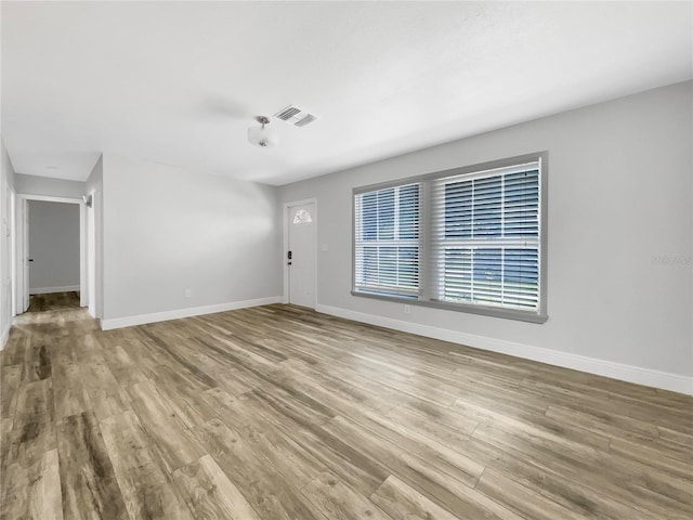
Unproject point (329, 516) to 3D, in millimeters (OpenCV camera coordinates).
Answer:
(-72, 1105, 1227)

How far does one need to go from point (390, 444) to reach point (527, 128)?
3.20m

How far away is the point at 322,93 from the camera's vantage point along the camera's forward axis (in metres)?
2.44

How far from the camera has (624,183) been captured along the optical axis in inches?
97.6

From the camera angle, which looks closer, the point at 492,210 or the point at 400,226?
the point at 492,210

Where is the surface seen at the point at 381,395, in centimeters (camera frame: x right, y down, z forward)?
(28, 108, 225)

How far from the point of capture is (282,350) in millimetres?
3252

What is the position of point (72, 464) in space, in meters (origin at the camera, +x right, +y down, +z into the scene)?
(-1.47, 1.09, 1.52)

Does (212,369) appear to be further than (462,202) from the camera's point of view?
No

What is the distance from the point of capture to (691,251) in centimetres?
223

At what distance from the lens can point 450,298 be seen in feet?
11.7

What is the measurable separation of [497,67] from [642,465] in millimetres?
2612

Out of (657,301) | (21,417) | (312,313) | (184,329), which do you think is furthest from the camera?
(312,313)

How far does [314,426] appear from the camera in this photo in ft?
6.11

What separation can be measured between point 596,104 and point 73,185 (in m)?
8.12

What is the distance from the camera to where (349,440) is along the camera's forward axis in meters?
1.72

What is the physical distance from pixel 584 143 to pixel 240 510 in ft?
12.2

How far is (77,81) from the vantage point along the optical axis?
2.24 meters

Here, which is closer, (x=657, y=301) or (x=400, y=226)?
(x=657, y=301)

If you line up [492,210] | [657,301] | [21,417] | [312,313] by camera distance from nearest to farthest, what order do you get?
[21,417], [657,301], [492,210], [312,313]

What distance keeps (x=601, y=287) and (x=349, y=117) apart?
9.40ft

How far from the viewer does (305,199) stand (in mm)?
5465

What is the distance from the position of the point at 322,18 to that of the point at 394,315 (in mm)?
3414
